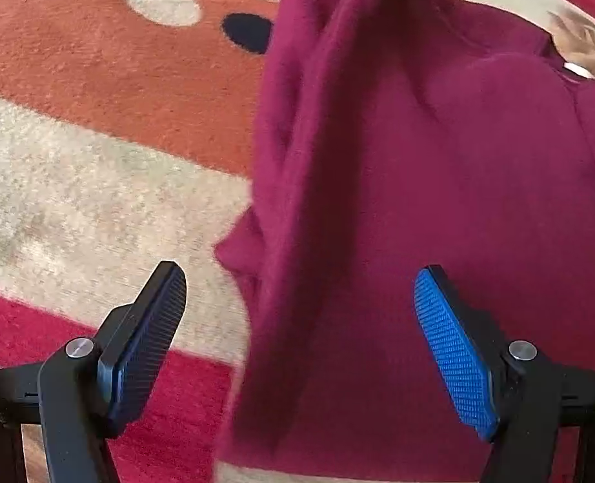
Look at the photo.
Which is at less depth: the spot at [532, 13] or the spot at [113, 140]?
spot at [113, 140]

If you measured straight from the spot at [590, 158] to the maroon garment seen at [466, 204] with a ruler, what would you get in cm? Number only. (Use "n/a" if it's out of view.)
8.1

Please report the distance between the lens and the spot at [235, 311]. [cm] Number only.
14.9

